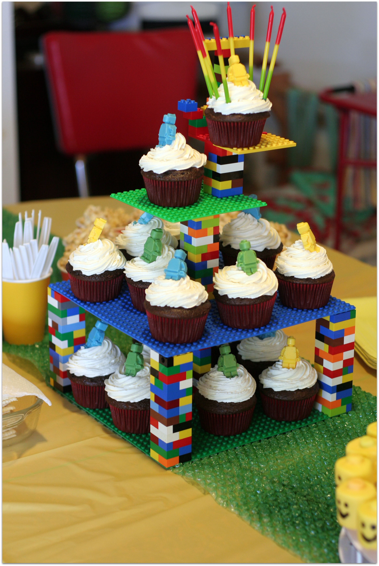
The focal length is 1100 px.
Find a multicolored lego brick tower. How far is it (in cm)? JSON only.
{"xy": [170, 408], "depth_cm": 115.7}
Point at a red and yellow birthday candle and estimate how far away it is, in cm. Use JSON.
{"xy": [274, 55], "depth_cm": 120.9}
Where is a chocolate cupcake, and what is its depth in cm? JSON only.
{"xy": [172, 169], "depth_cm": 119.5}
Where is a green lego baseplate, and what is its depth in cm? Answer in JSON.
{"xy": [204, 438], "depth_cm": 122.8}
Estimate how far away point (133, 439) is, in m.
1.218
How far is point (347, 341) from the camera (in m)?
1.270
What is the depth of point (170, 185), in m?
1.195
